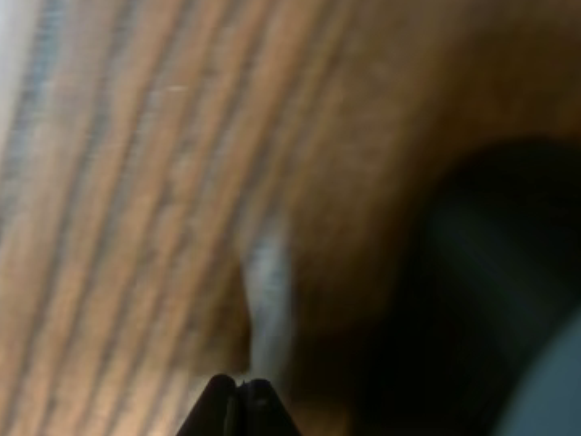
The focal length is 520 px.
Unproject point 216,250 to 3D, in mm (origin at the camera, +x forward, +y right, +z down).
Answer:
(91, -13, 6)

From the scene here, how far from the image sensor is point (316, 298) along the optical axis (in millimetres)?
99

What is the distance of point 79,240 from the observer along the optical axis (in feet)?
0.28

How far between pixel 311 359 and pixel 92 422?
0.05 metres

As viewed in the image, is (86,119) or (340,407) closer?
(86,119)

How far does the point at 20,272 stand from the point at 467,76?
0.08 metres

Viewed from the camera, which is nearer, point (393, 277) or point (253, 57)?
point (253, 57)

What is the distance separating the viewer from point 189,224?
8.8 cm

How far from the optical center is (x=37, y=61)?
0.07 m

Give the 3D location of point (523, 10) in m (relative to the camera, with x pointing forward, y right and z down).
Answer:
(0.084, 0.036, -0.032)

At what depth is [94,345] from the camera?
0.310 feet

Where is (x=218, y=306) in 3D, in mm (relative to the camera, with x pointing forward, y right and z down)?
(96, -14, 16)

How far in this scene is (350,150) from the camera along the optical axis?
0.290 ft

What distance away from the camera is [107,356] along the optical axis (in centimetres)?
9.6

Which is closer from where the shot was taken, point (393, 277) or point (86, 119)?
point (86, 119)

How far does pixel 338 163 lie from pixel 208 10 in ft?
0.10

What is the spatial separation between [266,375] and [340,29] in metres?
0.07

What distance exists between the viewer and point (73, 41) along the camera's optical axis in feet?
0.24

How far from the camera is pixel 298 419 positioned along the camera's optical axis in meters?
0.11

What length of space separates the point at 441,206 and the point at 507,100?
0.067 ft
